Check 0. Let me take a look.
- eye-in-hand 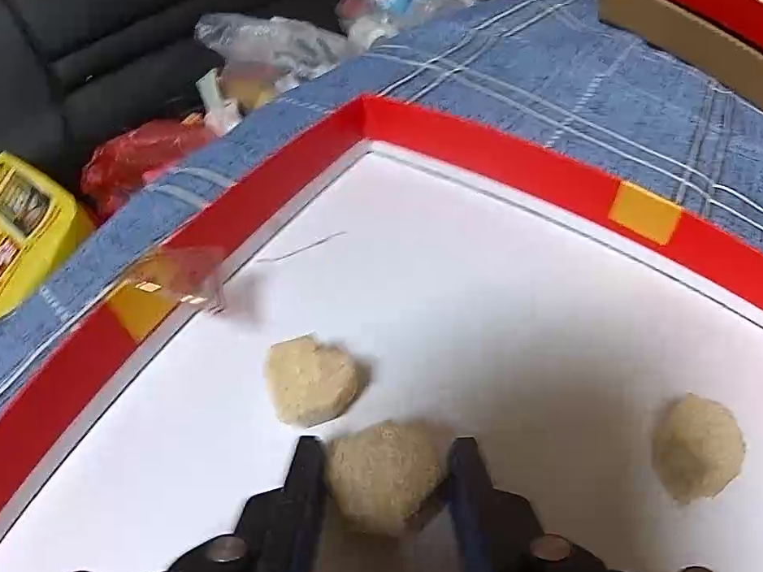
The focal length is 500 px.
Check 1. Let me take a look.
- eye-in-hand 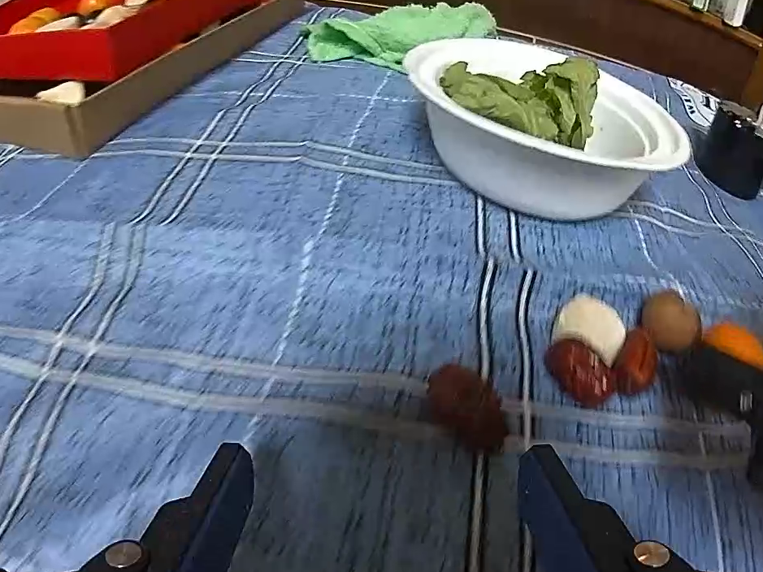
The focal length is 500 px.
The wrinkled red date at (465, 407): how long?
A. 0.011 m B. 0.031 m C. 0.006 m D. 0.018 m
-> B
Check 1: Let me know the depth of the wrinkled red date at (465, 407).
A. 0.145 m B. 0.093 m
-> A
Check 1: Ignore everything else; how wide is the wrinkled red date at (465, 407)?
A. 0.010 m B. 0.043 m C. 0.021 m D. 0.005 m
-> C
